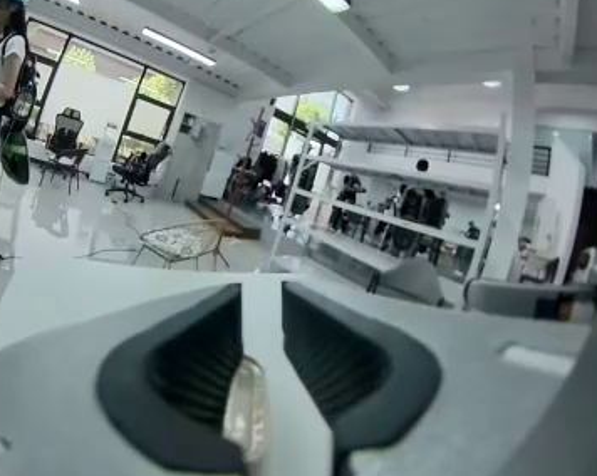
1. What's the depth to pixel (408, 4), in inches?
~63.5 in
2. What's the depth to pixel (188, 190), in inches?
~182.2 in
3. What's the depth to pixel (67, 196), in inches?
~97.1 in
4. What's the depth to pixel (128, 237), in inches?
~96.4 in
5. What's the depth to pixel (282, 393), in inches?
~15.0 in
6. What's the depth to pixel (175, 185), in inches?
~173.7 in
